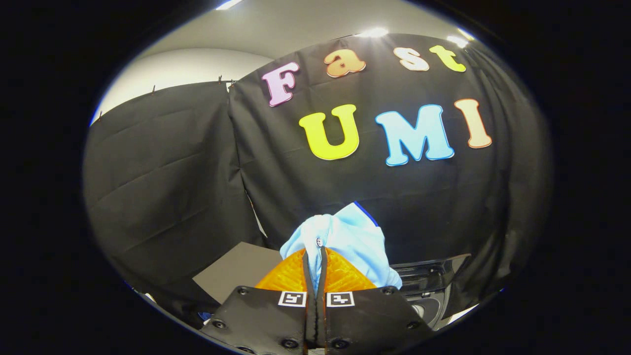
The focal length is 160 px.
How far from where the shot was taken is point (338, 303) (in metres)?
0.056

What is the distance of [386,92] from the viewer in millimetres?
627

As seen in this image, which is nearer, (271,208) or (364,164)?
(364,164)

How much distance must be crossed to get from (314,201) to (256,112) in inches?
29.48

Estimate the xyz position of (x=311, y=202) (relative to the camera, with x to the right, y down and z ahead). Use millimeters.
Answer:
(-49, 123, 957)

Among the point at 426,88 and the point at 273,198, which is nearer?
the point at 426,88

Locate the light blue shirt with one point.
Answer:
(350, 236)

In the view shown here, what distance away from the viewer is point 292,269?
0.317ft

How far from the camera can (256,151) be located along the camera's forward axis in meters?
0.930

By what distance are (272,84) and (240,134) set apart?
1.428 ft

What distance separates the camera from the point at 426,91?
21.08 inches

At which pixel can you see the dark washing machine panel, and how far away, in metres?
(429, 281), 0.269 metres

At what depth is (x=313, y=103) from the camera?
2.571 ft

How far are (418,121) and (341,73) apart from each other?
0.493 meters

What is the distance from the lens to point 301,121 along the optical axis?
0.836 m

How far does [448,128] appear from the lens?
1.815ft

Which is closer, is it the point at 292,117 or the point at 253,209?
the point at 292,117

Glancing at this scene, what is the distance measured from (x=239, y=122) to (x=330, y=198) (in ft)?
2.706

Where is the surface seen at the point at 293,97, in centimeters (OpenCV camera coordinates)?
(-15.6, -57.9, 80.3)
